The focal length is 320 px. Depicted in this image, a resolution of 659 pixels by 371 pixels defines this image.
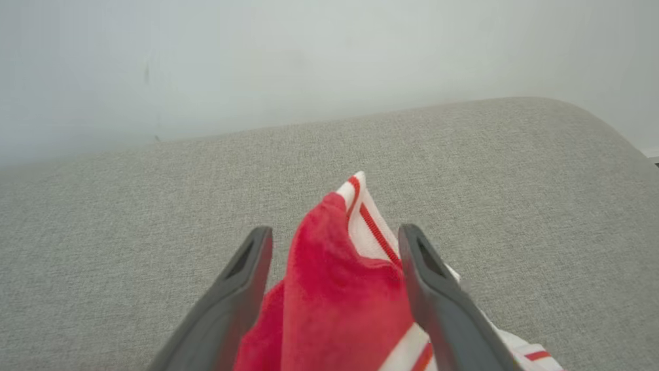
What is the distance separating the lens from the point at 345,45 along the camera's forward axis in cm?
40.2

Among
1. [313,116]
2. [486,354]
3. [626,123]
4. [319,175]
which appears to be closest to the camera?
[486,354]

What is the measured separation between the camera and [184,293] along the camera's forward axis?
0.580ft

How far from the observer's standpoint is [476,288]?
0.172 m

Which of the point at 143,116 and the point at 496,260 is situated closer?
the point at 496,260

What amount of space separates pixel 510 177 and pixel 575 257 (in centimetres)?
7.5

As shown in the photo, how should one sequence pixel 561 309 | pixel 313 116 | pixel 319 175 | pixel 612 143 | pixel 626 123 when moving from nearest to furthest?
pixel 561 309, pixel 319 175, pixel 612 143, pixel 313 116, pixel 626 123

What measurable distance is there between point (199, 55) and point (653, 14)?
1.940 ft

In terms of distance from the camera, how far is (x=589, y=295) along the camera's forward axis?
16.6cm

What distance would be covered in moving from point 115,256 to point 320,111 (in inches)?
12.67

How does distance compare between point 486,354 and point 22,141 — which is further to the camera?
point 22,141

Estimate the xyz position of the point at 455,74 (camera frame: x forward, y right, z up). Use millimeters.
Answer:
(444, 171, 149)

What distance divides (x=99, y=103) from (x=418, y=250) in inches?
18.09

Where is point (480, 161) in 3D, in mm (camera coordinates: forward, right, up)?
(253, 120, 19)

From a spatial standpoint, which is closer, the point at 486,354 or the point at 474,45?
the point at 486,354

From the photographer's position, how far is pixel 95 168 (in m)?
0.273

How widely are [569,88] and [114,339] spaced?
61.4 cm

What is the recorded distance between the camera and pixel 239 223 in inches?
8.37

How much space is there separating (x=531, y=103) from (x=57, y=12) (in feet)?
1.607

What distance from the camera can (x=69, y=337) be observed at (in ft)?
0.530

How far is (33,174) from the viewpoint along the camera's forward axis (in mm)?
275

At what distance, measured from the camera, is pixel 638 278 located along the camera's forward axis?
0.174 metres

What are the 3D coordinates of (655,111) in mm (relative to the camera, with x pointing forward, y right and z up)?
(537, 578, 134)
